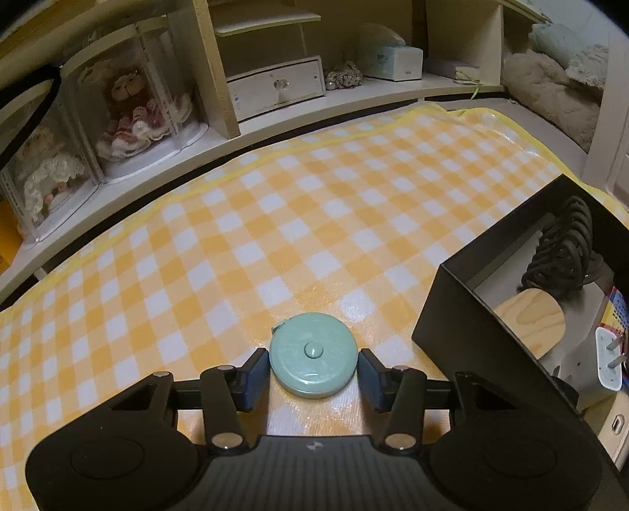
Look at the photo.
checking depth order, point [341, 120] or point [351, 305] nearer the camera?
point [351, 305]
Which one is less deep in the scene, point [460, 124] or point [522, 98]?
point [460, 124]
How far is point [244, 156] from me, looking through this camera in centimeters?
28.6
